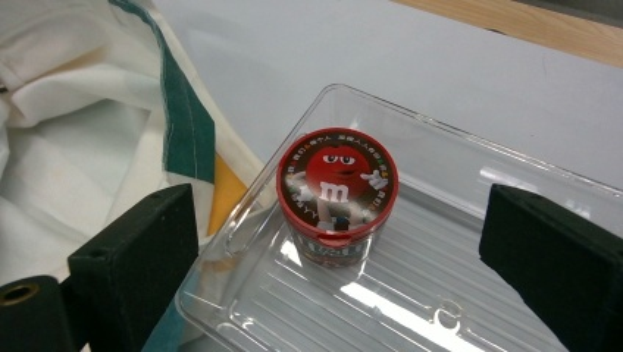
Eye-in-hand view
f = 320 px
Which is more close to camera, the red-lidded round candy tub at 337,197 or pixel 102,40?
A) pixel 102,40
B) the red-lidded round candy tub at 337,197
B
what is distance of pixel 38,125 to the camera
A) 532 mm
B) 295 mm
B
What's the depth to pixel 441,55?
A) 185 mm
B) 903 mm
C) 314 mm
D) 532 mm
C
